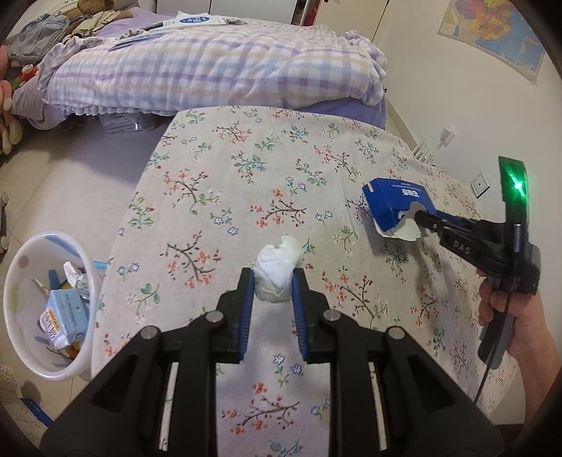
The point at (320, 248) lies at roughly 8.6 inches from the camera.
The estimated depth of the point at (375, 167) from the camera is 12.6 inches.
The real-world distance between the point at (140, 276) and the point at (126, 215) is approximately 3.0 inches.
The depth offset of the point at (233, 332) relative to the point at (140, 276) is -3.8 inches.
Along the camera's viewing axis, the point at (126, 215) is 7.9 inches out.
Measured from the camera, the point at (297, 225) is 9.0 inches away.
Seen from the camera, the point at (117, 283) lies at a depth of 6.3 inches.
